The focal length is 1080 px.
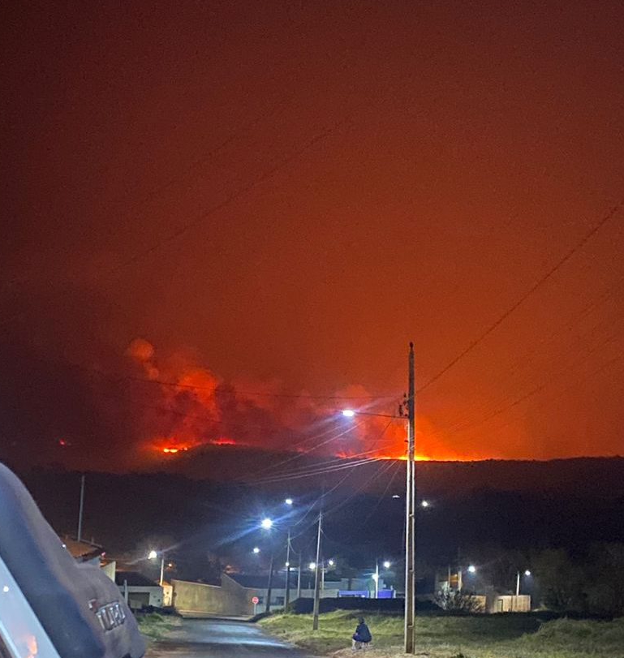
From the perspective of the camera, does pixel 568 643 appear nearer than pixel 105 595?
No

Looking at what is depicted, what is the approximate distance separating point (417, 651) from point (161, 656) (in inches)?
315

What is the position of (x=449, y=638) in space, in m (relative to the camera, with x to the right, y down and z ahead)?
(5.36, 12.06, 41.71)

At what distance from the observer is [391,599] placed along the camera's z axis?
76.0 meters

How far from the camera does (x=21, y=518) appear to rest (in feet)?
5.98

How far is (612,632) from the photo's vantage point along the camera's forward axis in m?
40.6

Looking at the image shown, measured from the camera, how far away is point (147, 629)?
47703 mm

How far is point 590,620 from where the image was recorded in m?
47.7

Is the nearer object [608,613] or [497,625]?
[497,625]

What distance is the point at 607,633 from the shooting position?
40.7 m

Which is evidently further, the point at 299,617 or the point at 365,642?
the point at 299,617

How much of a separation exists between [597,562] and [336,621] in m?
25.5

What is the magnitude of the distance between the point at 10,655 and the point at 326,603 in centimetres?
7764

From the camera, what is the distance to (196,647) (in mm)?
37434

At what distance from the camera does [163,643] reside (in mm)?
39091

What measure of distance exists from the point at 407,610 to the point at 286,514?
1949 inches

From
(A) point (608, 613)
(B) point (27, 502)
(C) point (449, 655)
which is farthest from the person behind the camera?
(A) point (608, 613)

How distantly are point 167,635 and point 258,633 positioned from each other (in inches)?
422

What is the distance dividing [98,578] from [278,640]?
1875 inches

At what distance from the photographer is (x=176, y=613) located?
7620 cm

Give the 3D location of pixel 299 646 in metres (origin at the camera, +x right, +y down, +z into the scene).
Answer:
(-0.48, 12.63, 42.69)

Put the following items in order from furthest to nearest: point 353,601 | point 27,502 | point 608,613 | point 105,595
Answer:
1. point 353,601
2. point 608,613
3. point 105,595
4. point 27,502

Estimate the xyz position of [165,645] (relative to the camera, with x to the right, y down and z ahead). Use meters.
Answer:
(-5.18, 11.17, 37.87)
